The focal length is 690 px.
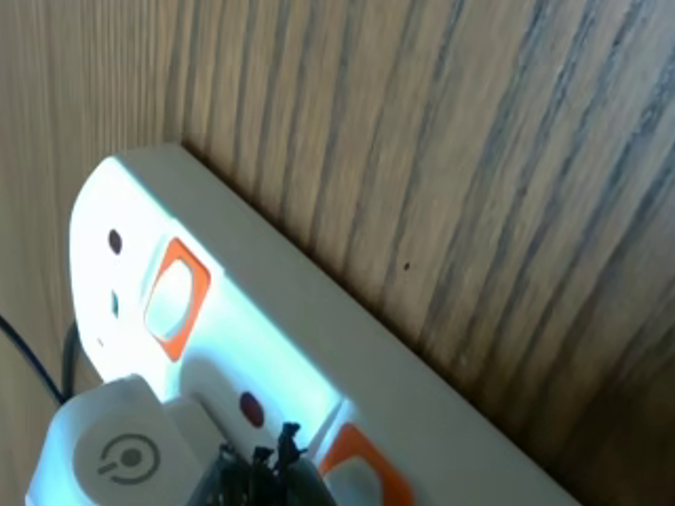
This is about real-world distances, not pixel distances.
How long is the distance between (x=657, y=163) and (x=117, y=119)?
0.160m

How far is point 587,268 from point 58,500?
86 millimetres

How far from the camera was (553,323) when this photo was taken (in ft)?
0.320

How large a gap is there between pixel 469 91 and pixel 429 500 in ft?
0.189

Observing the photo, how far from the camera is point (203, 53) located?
15.2 centimetres

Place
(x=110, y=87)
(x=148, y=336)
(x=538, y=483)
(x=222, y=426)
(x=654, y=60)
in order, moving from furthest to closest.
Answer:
(x=110, y=87)
(x=148, y=336)
(x=222, y=426)
(x=538, y=483)
(x=654, y=60)

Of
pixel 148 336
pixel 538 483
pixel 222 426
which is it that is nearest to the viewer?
pixel 538 483

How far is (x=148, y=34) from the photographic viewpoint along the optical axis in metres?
0.172

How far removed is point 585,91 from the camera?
8.6cm

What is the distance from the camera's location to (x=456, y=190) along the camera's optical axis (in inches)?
4.13

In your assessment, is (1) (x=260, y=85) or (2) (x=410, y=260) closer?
(2) (x=410, y=260)

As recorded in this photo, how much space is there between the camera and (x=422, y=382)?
11.4 cm

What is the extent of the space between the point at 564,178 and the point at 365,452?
0.049m

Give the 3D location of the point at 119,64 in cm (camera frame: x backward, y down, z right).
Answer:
(-19.0, -5.4, -6.3)

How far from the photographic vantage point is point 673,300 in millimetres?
84

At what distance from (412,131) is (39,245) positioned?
248 mm

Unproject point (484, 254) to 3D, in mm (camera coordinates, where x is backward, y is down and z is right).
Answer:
(-104, 0, 21)

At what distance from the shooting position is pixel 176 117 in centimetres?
16.9

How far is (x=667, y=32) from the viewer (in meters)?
0.077

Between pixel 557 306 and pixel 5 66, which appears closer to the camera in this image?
pixel 557 306

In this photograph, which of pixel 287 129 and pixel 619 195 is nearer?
pixel 619 195

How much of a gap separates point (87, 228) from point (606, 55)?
0.123m

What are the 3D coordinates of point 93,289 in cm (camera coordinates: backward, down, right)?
(-17.0, 0.9, -6.2)
